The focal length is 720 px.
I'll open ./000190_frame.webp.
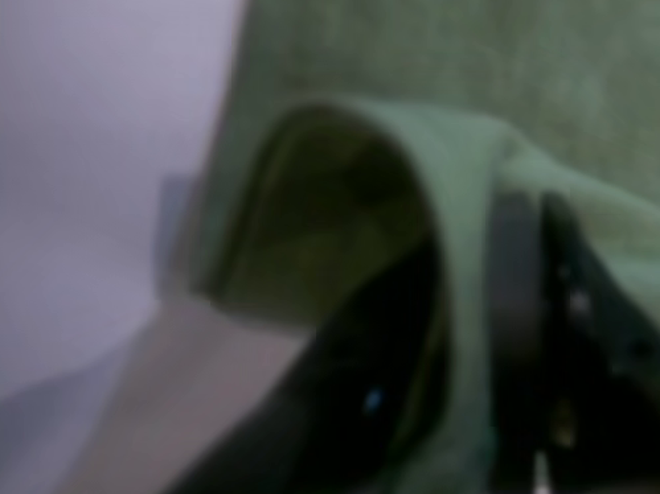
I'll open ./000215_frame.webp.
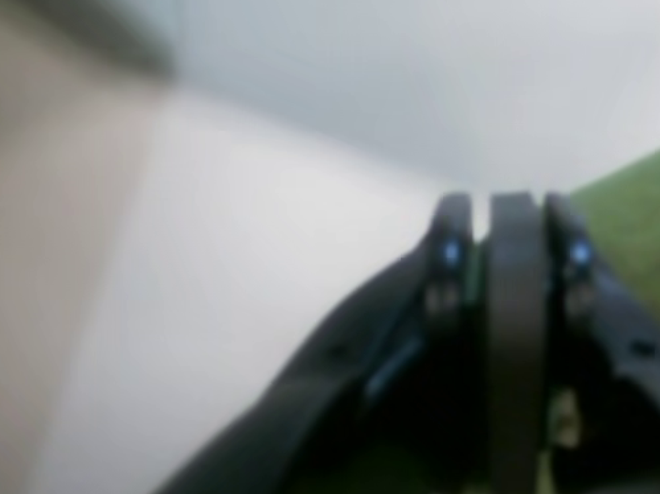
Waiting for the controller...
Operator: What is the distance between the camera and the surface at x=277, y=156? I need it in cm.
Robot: 26.3
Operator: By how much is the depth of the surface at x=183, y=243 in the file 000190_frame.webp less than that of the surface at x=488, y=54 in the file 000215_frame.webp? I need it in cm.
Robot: 9.2
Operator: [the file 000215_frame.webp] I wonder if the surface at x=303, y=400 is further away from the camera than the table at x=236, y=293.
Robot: no
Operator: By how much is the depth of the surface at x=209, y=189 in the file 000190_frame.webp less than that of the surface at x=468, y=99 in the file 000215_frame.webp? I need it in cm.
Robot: 9.3
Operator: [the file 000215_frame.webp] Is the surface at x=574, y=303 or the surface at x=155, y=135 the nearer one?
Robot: surface at x=574, y=303
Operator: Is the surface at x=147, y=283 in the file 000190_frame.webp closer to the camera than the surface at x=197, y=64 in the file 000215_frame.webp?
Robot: yes
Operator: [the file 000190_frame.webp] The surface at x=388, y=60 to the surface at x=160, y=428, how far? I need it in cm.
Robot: 8.6
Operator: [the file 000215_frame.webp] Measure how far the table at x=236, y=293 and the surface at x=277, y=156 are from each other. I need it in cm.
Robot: 5.0
